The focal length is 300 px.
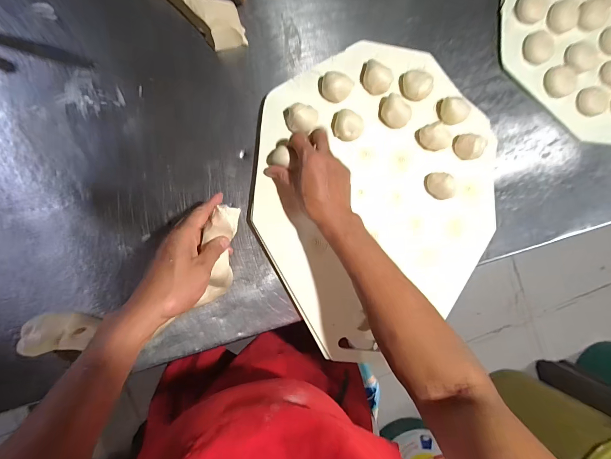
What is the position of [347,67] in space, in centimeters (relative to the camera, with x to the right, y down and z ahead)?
(6.8, -26.4, 49.7)

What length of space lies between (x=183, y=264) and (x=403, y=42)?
20.83 inches

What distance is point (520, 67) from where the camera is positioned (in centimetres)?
54.9

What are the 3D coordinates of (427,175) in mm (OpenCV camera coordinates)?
(206, -91, 513)

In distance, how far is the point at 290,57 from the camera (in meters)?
0.505

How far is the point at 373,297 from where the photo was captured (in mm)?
365

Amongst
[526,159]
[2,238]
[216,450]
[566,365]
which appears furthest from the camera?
[566,365]

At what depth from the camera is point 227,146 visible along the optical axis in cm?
50.7

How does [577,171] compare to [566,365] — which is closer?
[577,171]

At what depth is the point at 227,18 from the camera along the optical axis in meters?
0.475

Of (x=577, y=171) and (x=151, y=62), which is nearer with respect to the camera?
(x=151, y=62)

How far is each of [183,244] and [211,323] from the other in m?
0.214

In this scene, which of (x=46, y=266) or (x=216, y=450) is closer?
(x=216, y=450)

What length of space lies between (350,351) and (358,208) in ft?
0.777

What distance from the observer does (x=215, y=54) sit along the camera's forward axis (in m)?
0.495

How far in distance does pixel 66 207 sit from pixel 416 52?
624 millimetres

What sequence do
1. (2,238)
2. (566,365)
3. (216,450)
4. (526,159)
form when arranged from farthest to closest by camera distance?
(566,365), (526,159), (2,238), (216,450)

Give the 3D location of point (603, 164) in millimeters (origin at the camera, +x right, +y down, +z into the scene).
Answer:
(548, -120, 559)

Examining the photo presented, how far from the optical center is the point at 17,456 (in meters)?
0.241

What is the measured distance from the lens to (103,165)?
48.6 centimetres

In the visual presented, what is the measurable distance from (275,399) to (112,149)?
0.445m

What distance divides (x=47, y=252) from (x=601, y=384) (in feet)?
5.941

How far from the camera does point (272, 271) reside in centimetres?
50.9
